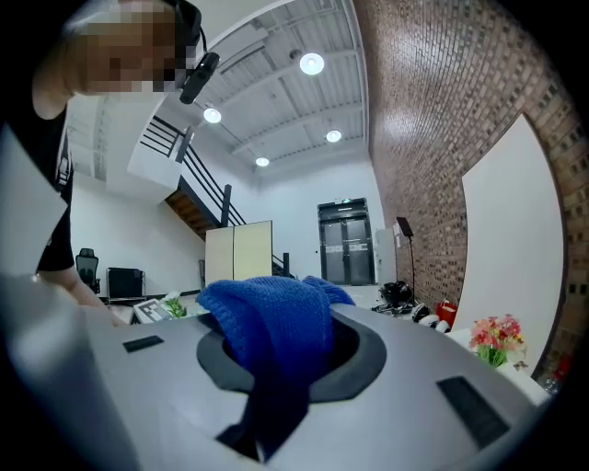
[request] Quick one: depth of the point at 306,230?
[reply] Estimated at 215.5 inches.
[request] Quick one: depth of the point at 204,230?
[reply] Estimated at 148.8 inches.
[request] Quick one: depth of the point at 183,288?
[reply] Estimated at 125.2 inches.
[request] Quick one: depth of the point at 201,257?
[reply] Estimated at 153.6 inches.
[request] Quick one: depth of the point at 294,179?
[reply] Estimated at 235.7 inches.
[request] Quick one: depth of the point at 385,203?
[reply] Estimated at 158.1 inches.
